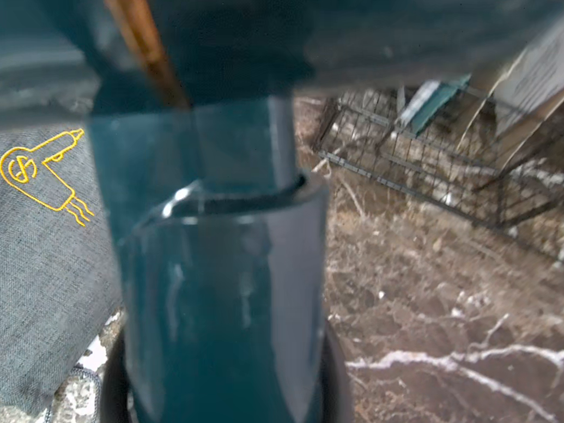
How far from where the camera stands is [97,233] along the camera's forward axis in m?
0.247

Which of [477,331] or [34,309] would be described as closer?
[34,309]

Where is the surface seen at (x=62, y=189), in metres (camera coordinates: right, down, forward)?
(-0.160, -0.015, 0.245)

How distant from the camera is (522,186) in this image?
1.334 feet

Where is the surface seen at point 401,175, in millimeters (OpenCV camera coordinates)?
(111, -33, 373)

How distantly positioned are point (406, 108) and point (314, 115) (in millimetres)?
85

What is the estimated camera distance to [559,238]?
1.300 feet

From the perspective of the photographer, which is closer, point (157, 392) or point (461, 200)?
point (157, 392)

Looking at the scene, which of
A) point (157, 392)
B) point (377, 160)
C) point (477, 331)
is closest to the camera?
point (157, 392)

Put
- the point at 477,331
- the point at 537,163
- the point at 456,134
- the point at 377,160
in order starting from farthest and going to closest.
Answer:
the point at 537,163 → the point at 456,134 → the point at 377,160 → the point at 477,331

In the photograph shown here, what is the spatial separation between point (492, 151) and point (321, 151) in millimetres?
185

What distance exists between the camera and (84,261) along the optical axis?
236mm

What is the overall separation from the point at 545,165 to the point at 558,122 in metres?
0.063

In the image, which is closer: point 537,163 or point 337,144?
point 337,144

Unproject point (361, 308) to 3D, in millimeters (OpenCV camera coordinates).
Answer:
(62, 73, 316)

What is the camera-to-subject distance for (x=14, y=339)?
0.679ft

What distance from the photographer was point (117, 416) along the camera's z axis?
62 mm

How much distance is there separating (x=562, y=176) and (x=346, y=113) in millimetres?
234

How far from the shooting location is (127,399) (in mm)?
64

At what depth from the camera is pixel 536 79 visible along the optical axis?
336mm

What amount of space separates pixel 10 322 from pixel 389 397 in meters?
0.273

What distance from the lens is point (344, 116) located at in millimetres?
381

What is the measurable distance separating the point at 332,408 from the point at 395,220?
0.976 ft
